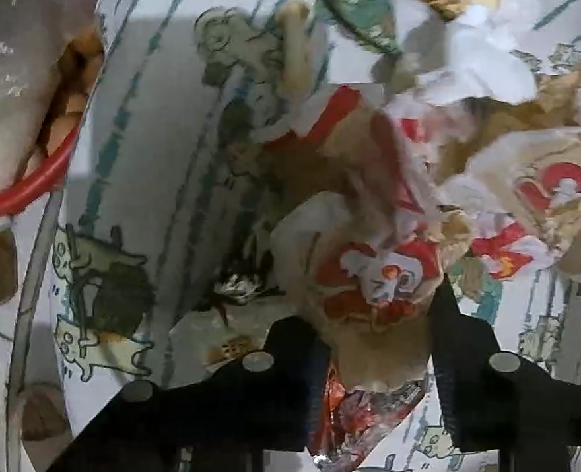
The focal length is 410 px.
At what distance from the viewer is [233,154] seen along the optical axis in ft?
0.524

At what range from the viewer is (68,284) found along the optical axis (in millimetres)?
138

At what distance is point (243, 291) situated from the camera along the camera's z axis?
0.148m

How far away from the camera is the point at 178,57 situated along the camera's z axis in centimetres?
14.4

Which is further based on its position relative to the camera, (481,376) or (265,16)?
(265,16)

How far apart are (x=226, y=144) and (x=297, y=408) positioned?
11.1cm

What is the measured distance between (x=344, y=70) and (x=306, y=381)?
13.7 cm

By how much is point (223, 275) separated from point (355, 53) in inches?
4.43

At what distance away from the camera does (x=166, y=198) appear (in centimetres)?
15.1

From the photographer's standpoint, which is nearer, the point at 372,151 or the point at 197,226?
the point at 372,151

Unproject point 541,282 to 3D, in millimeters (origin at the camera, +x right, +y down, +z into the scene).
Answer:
(143, 31, 203)

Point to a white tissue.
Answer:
(480, 53)

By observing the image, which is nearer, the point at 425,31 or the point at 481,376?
the point at 481,376

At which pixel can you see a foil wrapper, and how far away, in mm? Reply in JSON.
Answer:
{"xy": [362, 409], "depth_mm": 170}

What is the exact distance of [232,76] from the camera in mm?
156

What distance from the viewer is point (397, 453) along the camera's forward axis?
0.183 m

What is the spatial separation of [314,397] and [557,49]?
235 mm

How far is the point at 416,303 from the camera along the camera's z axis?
0.099 m

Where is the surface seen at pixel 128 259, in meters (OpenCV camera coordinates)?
(-0.062, 0.010, 0.147)
